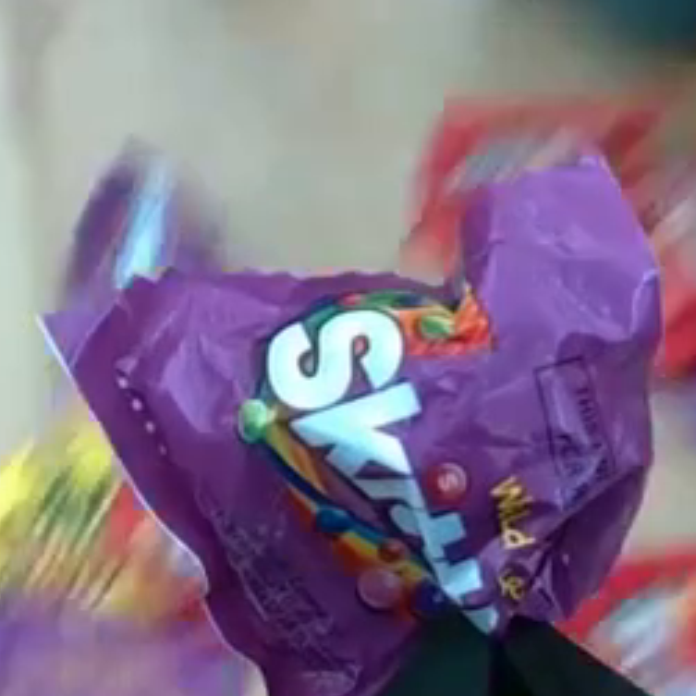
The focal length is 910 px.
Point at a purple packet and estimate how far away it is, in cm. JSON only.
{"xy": [378, 431], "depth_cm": 9.7}
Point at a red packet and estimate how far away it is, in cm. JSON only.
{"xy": [680, 625], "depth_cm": 21.4}
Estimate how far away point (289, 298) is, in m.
0.109
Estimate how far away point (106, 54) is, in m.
0.352
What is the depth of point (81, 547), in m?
0.231
